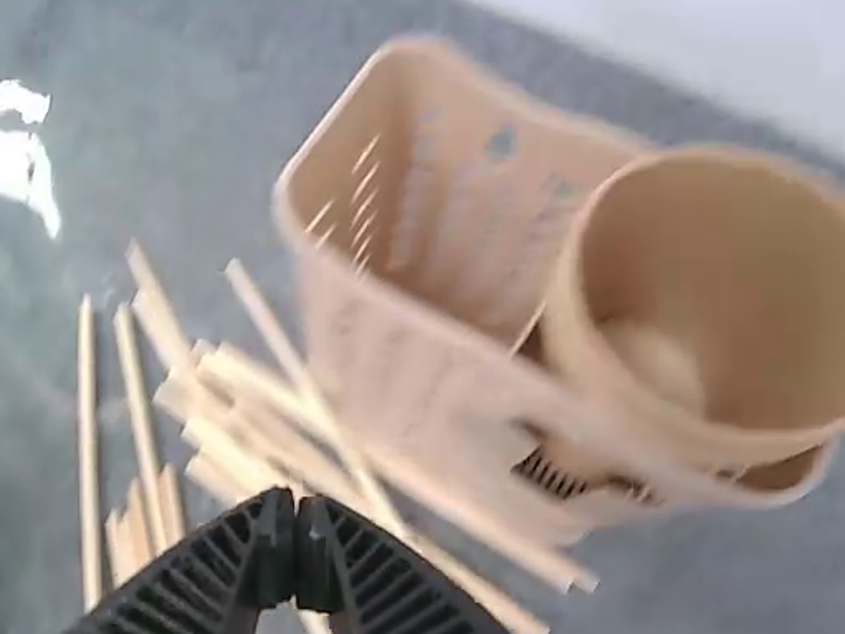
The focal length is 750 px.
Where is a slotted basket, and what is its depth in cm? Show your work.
Location: (392, 350)
Endpoints: (365, 63), (635, 515)
Apparent size = sqrt((635 - 365)**2 + (515 - 63)**2) = 527 px
True size ~ 15.8 cm
Distance from the camera = focal length * true size / apparent size = 750 * 15.8 / 527 = 22.5 cm
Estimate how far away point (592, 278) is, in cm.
21.6
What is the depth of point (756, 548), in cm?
32.5
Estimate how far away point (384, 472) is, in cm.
33.2
